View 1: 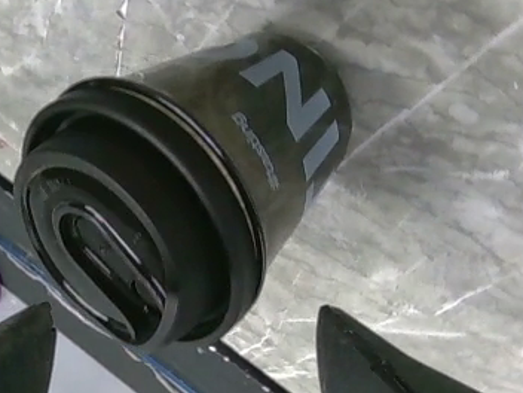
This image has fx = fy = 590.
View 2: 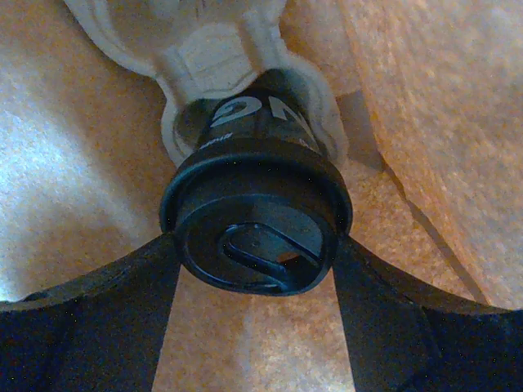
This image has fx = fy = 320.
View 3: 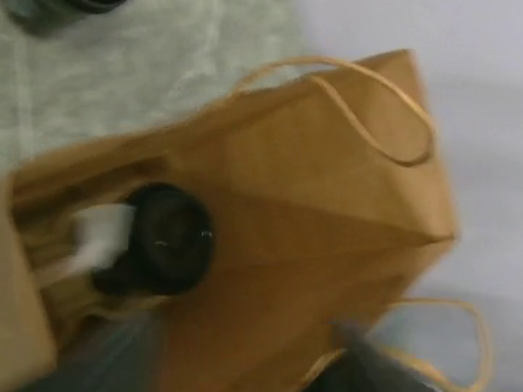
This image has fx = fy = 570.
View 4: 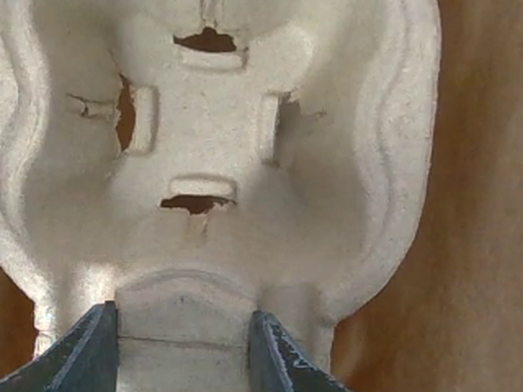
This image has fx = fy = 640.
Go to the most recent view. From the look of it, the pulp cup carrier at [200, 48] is 16.7 cm from the camera.
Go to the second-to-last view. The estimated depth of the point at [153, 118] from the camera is 58.9 cm.
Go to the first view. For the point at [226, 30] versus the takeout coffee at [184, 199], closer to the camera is the takeout coffee at [184, 199].
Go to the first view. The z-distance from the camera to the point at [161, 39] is 26.9 cm.
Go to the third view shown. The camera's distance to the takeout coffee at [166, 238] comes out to 42.3 cm.
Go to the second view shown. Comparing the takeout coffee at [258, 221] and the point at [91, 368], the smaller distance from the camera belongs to the point at [91, 368].
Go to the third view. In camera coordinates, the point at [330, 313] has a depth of 30.8 cm.
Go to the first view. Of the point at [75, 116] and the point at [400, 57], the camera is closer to the point at [75, 116].
